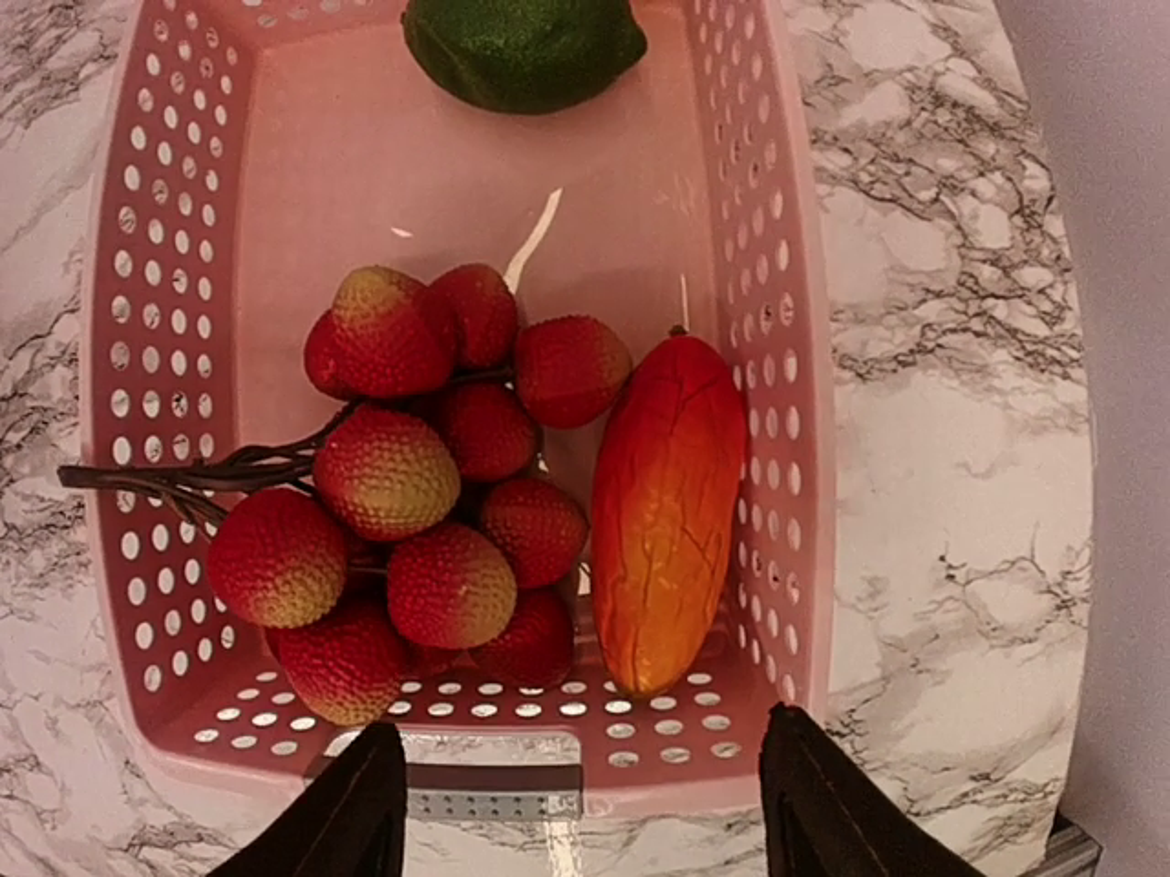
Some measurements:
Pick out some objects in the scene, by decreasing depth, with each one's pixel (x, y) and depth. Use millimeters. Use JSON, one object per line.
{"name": "pink plastic basket", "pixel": [260, 152], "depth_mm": 227}
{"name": "orange red mango", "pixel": [671, 457], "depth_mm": 179}
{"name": "green lime", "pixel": [523, 57], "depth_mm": 177}

